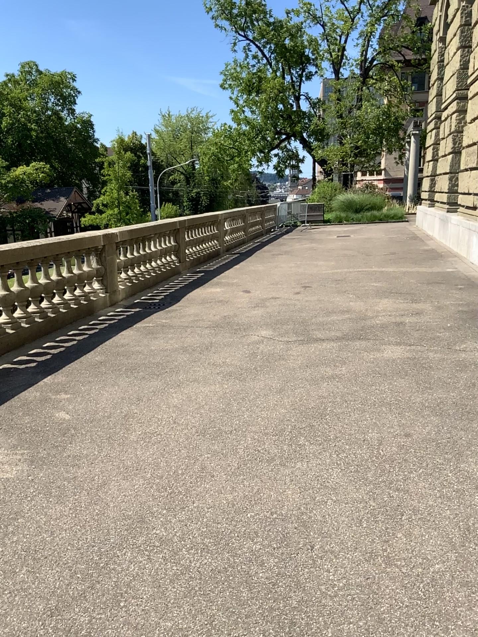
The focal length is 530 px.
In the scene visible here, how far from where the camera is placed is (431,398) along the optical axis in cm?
375

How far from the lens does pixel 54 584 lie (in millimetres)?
2104

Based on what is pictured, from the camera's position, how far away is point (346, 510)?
98.0 inches

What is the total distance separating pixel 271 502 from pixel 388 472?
0.67 metres

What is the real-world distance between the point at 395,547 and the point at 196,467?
1152 mm

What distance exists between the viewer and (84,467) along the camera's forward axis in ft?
9.88

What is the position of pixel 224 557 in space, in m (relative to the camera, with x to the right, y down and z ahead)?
(-0.06, 1.03, 2.21)

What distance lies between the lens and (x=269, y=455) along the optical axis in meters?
3.05

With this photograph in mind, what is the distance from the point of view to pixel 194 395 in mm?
4000

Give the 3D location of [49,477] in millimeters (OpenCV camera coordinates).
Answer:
(-1041, 921, 2932)

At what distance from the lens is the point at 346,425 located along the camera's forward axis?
3398mm

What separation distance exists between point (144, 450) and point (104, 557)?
3.12 ft

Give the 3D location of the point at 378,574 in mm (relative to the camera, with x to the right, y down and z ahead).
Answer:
(550, 1032, 2076)

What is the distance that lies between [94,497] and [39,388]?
2.01 meters

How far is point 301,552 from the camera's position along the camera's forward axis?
2.21 m

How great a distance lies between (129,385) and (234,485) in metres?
1.81

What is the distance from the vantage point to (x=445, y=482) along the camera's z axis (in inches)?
105
